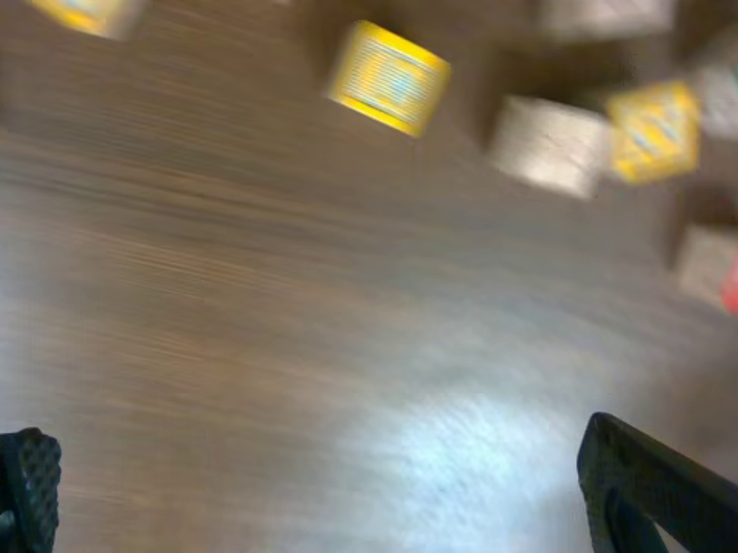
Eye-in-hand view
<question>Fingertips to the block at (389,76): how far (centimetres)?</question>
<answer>14.8 centimetres.</answer>
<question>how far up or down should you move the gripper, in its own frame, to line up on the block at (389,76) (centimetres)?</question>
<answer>5.8 centimetres up.</answer>
